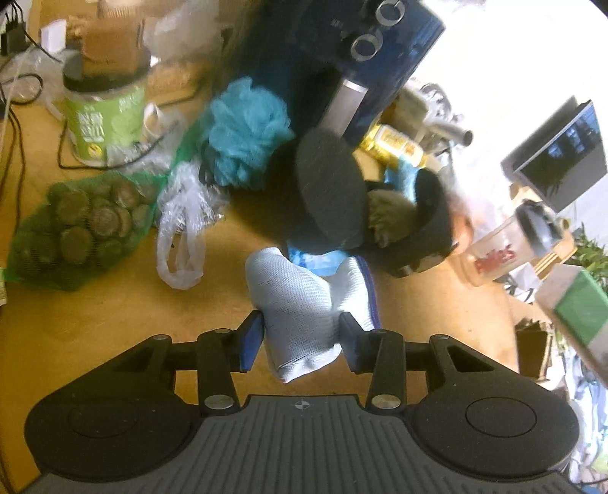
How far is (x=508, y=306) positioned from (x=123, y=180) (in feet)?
2.237

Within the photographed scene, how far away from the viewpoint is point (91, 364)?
165 millimetres

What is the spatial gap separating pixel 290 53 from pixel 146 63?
0.490 ft

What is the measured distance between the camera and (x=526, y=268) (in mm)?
707

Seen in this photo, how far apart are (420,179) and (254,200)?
7.52 inches

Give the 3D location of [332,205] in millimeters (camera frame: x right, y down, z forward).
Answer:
(26, -41, 244)

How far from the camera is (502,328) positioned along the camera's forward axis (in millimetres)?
432

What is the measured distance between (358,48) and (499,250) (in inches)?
13.38

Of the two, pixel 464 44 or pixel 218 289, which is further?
pixel 464 44

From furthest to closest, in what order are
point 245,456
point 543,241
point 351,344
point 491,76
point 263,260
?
point 491,76, point 543,241, point 263,260, point 351,344, point 245,456

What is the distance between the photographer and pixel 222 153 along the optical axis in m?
0.238

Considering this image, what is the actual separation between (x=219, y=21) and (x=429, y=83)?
0.403m

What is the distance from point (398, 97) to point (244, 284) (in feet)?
1.368

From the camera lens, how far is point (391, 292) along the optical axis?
33.8cm

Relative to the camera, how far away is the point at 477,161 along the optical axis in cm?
45.9

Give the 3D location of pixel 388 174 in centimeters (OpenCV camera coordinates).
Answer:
(14.4, -12.8, 44.3)

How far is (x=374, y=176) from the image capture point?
0.443m

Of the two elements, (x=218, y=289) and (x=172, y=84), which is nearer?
(x=218, y=289)

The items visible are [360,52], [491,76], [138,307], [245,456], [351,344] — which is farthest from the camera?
[491,76]

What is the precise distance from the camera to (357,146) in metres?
0.425

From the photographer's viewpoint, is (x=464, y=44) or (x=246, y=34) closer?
(x=246, y=34)

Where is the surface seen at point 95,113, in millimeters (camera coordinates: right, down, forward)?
(-189, -127, 185)

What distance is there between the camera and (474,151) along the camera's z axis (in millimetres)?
451
